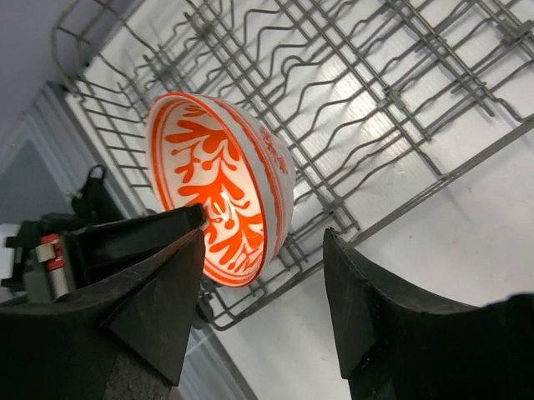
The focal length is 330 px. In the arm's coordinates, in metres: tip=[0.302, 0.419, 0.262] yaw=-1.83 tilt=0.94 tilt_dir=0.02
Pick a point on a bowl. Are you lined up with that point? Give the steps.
Bowl: pixel (212, 156)
Spot straight below the gripper: (269, 236)
Offset right in the picture ≈ -0.061 m
Offset up in the picture ≈ 0.049 m
Picture right, in the arm's axes = (cos(yaw), sin(yaw)) = (cos(-1.83), sin(-1.83)) = (-0.256, -0.967)
Picture up, in the arm's axes = (-sin(yaw), cos(yaw)) = (0.967, -0.256)
Move = offset right * picture right + offset up * picture up = -0.061 * (-0.256, -0.967) + 0.049 * (0.967, -0.256) = (0.063, 0.046) m
Goal = tip + move = (0.302, 0.419) + (0.063, 0.046) = (0.365, 0.465) m
Length of the move = sqrt(0.063^2 + 0.046^2) = 0.078 m
Lined up (within 0.02 m)? 0.078 >= 0.02, so no
